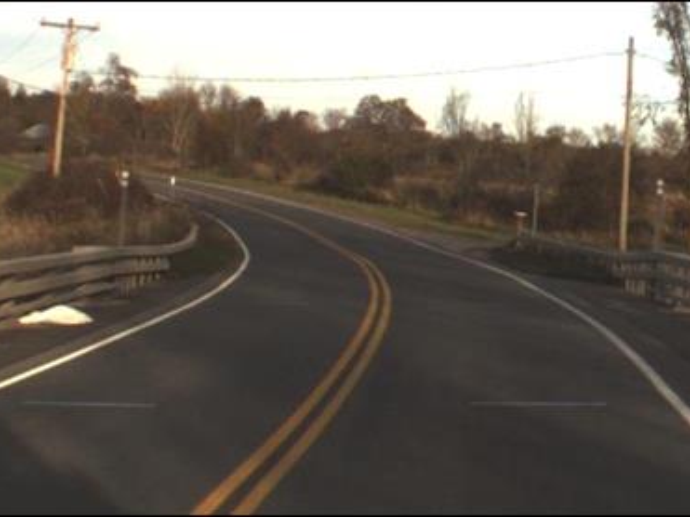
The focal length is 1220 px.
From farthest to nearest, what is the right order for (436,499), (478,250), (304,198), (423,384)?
(304,198) → (478,250) → (423,384) → (436,499)

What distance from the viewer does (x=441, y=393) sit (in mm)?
11378

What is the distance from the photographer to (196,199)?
66.8 m

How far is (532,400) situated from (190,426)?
320 centimetres

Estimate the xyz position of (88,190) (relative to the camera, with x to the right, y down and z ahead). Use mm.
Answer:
(-9426, -2494, 45086)

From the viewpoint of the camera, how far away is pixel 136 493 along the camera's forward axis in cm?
734

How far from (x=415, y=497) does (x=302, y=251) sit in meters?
31.2

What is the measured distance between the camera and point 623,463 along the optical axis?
27.3 feet

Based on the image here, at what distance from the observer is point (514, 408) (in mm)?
10573

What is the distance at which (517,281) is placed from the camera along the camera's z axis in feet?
89.5

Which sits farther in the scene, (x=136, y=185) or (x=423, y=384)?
(x=136, y=185)

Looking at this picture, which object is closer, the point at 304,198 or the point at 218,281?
the point at 218,281

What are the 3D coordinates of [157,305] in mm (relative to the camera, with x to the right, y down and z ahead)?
(-3061, 773, 19986)

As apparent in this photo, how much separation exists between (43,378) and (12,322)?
479 cm

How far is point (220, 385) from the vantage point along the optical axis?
11.7 meters

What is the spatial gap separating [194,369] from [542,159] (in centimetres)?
6001

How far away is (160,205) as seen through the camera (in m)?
49.4

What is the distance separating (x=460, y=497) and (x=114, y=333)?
9.32 meters

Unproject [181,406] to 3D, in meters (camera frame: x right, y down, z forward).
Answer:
(-1.41, 1.27, 10.53)

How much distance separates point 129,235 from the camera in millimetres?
32497

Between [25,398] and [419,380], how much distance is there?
381 cm

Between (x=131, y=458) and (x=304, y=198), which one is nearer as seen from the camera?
(x=131, y=458)

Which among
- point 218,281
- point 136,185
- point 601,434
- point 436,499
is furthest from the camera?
point 136,185
